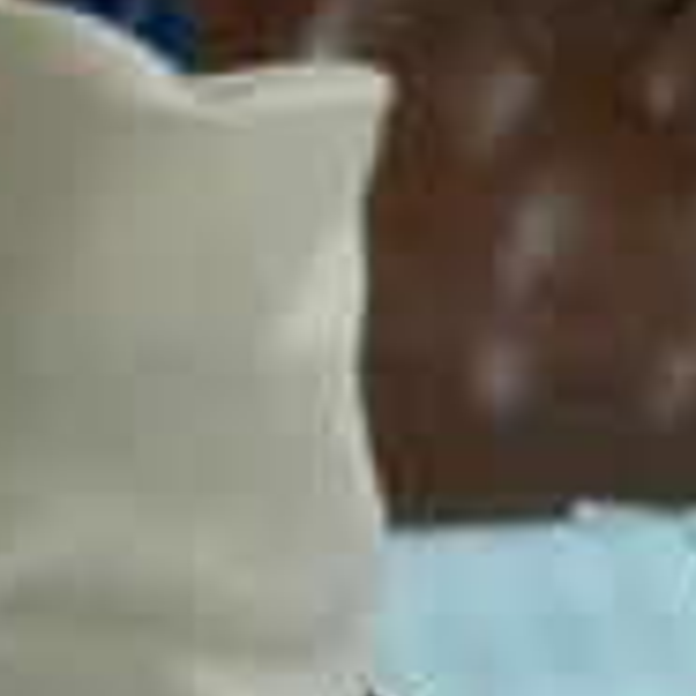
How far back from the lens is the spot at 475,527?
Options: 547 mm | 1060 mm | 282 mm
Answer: 1060 mm
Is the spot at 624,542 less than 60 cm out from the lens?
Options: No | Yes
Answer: No
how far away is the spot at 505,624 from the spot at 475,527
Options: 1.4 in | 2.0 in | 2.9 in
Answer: 2.9 in
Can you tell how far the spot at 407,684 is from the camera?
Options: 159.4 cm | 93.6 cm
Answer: 93.6 cm
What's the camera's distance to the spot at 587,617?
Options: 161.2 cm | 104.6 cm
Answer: 104.6 cm
